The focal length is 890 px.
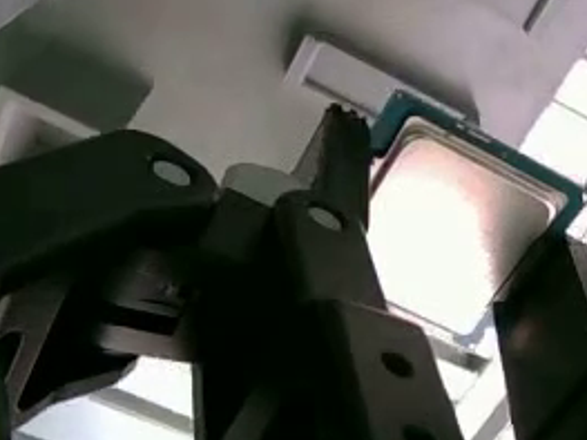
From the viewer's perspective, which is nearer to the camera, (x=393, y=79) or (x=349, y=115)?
(x=349, y=115)

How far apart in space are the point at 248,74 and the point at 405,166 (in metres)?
0.135

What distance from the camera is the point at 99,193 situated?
0.348ft

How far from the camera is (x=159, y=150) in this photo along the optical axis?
0.119 metres

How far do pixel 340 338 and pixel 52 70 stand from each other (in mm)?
196

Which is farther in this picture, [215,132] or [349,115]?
[215,132]

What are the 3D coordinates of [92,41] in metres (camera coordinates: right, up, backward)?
(-0.059, 0.052, -0.272)

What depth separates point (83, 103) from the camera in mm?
253

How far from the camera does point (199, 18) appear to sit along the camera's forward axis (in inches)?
10.47

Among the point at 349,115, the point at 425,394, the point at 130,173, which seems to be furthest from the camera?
the point at 349,115

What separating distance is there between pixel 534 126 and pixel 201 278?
0.185 metres

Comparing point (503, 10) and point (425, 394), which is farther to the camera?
point (503, 10)

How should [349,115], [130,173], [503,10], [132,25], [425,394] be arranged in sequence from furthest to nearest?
[132,25] > [503,10] > [349,115] > [130,173] > [425,394]

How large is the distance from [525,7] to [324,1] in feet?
0.188

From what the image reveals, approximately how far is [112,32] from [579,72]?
14.1cm

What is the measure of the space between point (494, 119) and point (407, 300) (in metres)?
0.127

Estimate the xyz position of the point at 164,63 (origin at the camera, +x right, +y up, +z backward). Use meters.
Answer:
(-0.038, 0.046, -0.274)

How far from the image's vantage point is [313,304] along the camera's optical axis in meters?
0.096

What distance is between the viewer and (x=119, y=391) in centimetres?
34.8

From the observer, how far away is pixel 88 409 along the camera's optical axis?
1.155 feet

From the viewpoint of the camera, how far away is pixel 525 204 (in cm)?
15.0

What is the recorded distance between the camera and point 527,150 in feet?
0.927

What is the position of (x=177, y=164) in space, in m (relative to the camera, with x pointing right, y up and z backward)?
(-0.015, 0.007, -0.120)
